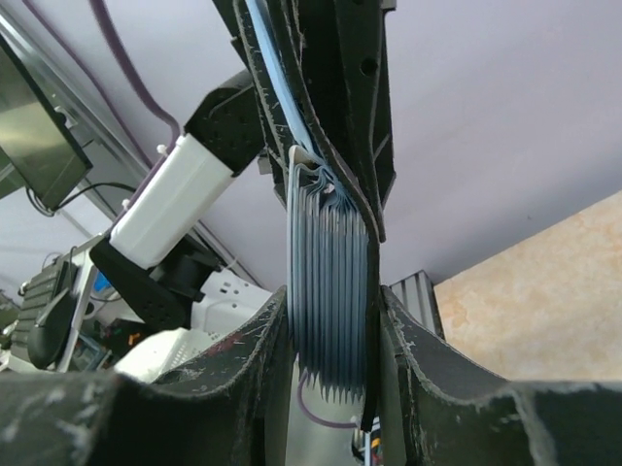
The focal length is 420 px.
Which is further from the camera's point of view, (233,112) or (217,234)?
(217,234)

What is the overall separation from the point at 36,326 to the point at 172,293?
211 mm

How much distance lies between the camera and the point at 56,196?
0.729 m

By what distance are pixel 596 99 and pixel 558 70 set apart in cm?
7.8

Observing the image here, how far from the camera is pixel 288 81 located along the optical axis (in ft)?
0.392

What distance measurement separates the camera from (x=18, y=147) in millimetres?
711

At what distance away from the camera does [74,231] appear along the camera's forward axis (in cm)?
368.3

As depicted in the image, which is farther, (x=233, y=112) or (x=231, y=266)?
(x=231, y=266)

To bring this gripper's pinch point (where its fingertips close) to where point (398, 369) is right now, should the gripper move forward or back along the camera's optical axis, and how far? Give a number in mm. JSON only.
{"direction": "back", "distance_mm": 68}

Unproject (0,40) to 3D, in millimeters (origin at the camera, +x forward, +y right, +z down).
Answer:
(550, -380, -237)

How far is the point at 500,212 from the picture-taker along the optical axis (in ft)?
2.317

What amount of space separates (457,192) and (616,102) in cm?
27.1

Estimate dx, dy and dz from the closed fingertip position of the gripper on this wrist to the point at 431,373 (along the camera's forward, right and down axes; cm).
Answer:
(-7.5, 1.2, 0.4)

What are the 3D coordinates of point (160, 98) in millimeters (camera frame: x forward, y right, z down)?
(694, -238, -215)

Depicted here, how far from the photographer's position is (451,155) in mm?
672

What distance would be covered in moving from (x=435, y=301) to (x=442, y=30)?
1.390ft

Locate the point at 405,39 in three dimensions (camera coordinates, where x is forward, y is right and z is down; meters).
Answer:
(0.600, 0.138, -0.282)

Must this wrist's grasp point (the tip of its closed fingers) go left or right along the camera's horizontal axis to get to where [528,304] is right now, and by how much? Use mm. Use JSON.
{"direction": "right", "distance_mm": 295}

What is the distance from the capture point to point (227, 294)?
481 mm

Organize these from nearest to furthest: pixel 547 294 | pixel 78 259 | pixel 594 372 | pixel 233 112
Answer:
pixel 233 112 < pixel 594 372 < pixel 547 294 < pixel 78 259

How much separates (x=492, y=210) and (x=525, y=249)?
0.093 m

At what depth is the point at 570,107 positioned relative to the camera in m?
0.608

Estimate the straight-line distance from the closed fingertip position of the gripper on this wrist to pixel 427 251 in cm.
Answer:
64.9

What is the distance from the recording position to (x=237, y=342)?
0.095 meters

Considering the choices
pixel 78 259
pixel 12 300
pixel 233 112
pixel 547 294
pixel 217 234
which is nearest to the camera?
pixel 233 112

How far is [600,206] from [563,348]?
0.269m

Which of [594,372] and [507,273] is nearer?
[594,372]
